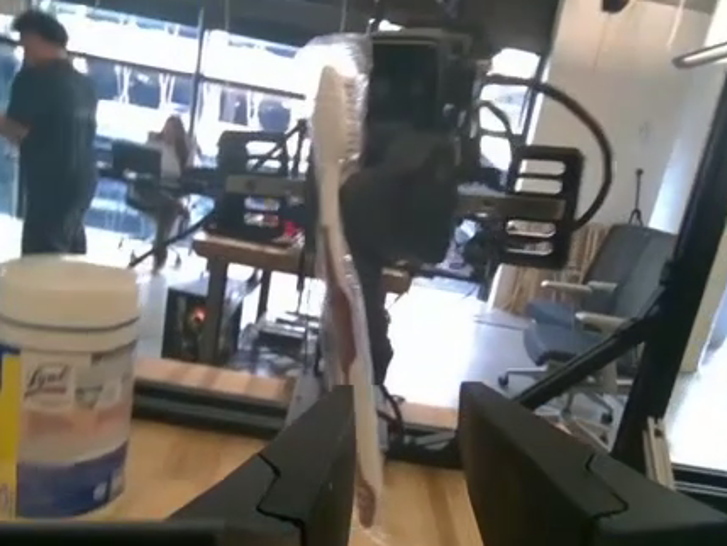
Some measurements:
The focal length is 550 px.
<question>you're the gripper. is the big white tub at (63, 382) less than 82 cm from your fingertips? Answer yes or no.</question>
<answer>yes</answer>
